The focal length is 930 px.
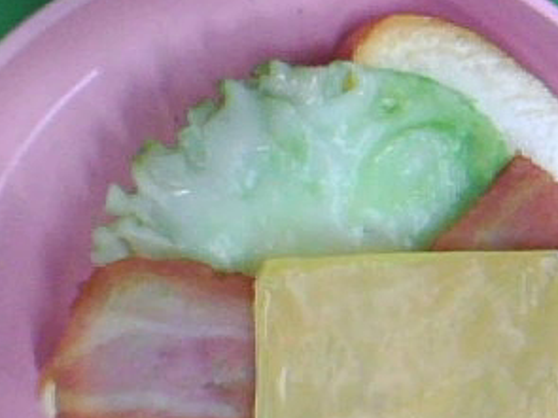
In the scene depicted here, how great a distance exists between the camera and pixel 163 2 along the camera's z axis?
8.14 inches

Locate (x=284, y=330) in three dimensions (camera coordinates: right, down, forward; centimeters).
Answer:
(0.1, 2.7, 20.5)

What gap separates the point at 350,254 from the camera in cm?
21.5

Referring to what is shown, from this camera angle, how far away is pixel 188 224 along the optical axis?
0.206m

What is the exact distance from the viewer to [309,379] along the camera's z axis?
0.206m

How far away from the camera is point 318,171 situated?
21.2 cm

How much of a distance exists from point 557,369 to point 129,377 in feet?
0.330

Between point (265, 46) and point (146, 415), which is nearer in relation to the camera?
point (146, 415)

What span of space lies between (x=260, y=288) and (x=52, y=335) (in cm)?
5.3

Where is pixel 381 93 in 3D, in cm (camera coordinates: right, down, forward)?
(2.4, -2.7, 21.5)

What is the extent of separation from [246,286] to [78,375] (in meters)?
0.040

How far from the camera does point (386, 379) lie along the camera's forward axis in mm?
210

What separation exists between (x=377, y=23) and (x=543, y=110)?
0.155 ft

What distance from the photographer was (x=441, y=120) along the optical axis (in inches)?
8.62

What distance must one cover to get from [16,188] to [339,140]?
7.3 cm

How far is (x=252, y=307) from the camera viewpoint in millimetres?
209

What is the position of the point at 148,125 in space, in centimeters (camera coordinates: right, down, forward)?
(-3.0, -1.9, 22.1)

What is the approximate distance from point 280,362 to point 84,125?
7.0 cm

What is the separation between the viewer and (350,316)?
0.208 m
